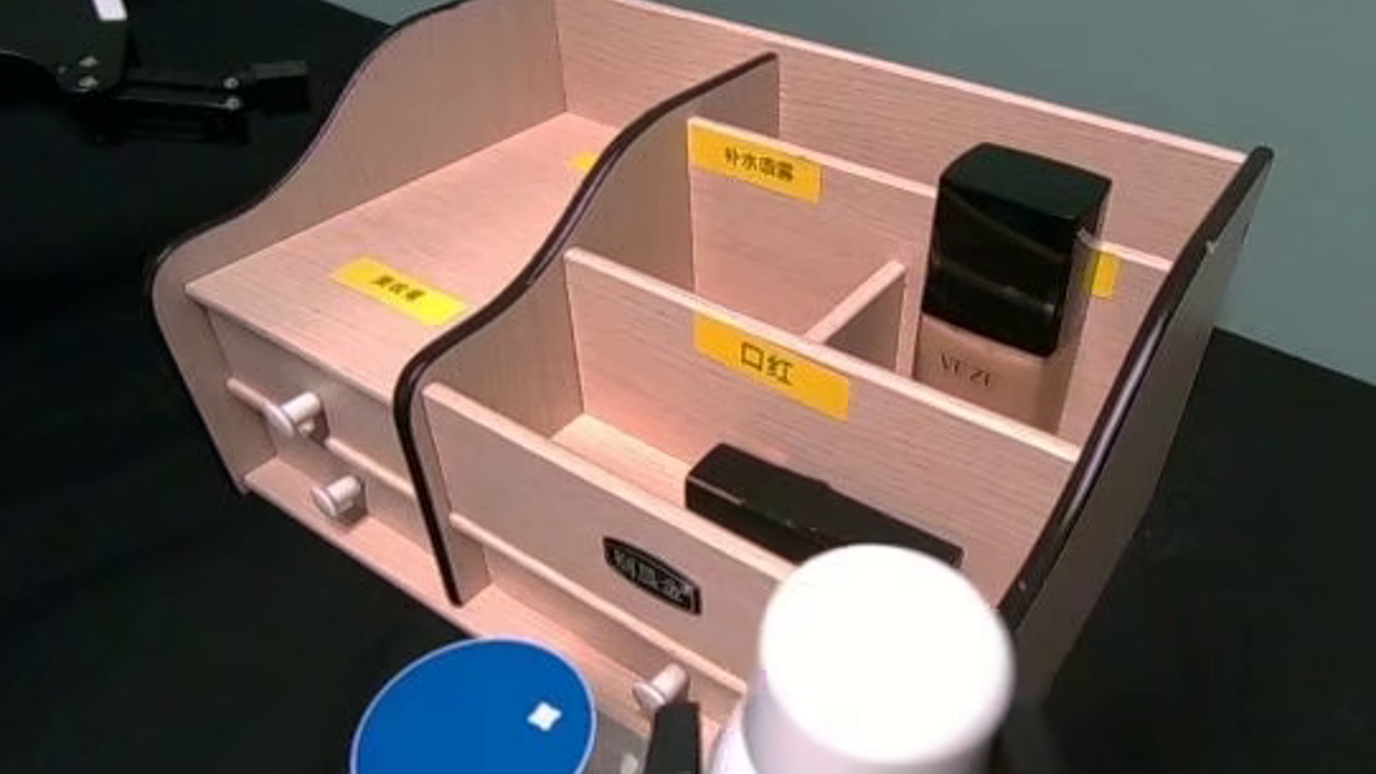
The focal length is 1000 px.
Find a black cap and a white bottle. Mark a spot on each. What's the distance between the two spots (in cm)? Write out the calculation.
Black cap: pixel (1014, 222), depth ≈ 23.7 cm
White bottle: pixel (884, 754), depth ≈ 11.8 cm
Difference across the image ≈ 9.6 cm
Depth difference = 23.7 - 11.8 = 11.9 cm
Straight-line distance = √(difference across the image² + depth difference²) = √(9.6² + 11.9²) = 15.3 cm
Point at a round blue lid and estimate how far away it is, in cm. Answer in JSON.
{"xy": [470, 744], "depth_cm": 22.2}
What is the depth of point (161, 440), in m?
0.375
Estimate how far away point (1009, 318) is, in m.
0.252
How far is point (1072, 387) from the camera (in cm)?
28.5
